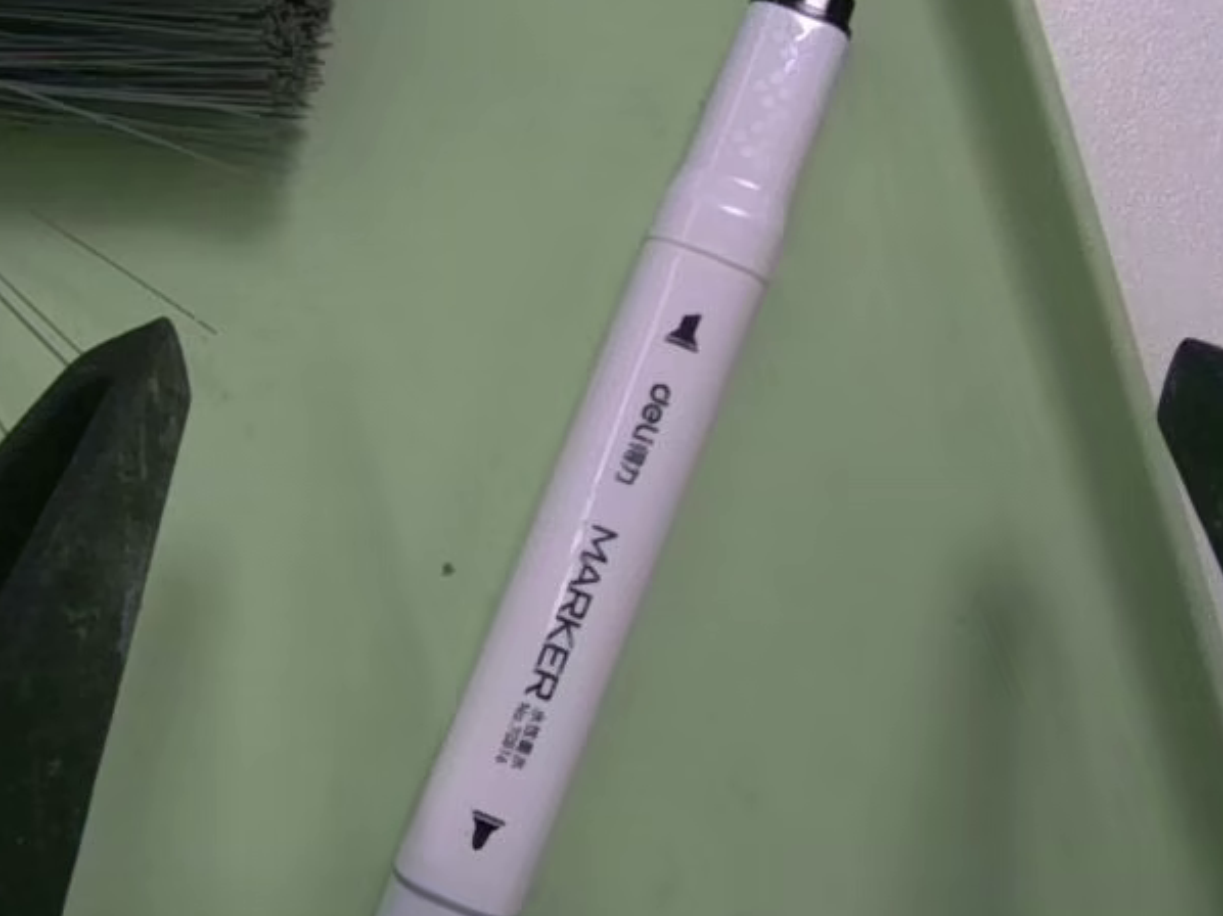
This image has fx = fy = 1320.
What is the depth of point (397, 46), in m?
0.170
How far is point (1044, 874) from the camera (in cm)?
16.2
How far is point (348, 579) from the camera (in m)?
0.167
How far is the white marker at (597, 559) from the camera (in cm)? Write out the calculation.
Actual size ≈ 1.5 cm
Endpoints: (531, 533), (649, 580)
Size in the image = √((649 − 531)² + (580 − 533)²) = 127 px
Distance from the camera = focal length × actual size ÷ size in the image = 1320 × 1.5 ÷ 127 = 15.6 cm
